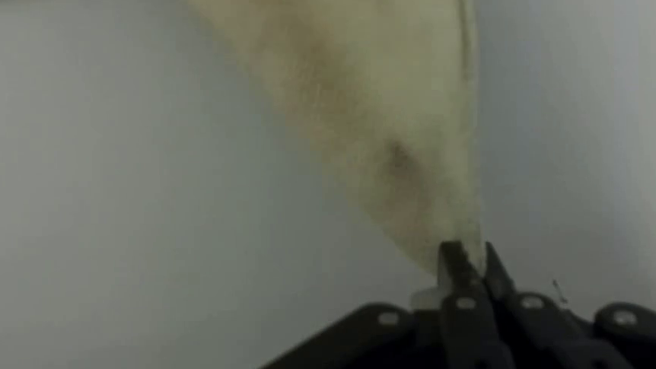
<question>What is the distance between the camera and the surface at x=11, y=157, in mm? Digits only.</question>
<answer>326</answer>
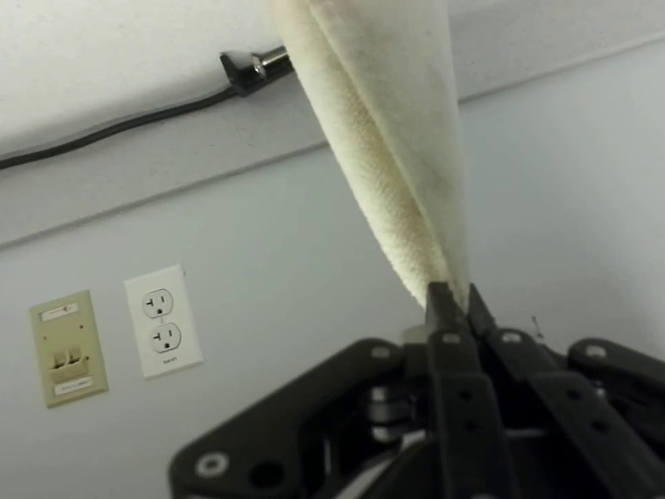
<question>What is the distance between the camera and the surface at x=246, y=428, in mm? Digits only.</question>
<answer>95</answer>
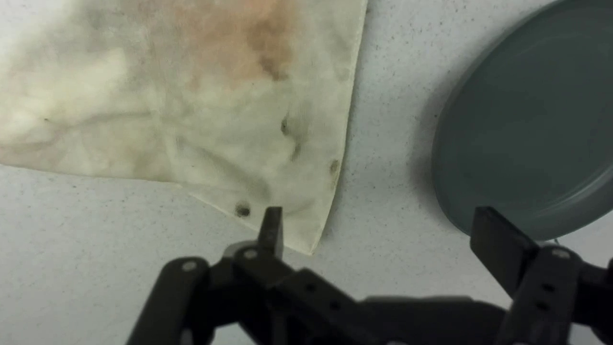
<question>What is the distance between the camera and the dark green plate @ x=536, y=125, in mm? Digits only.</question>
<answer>347</answer>
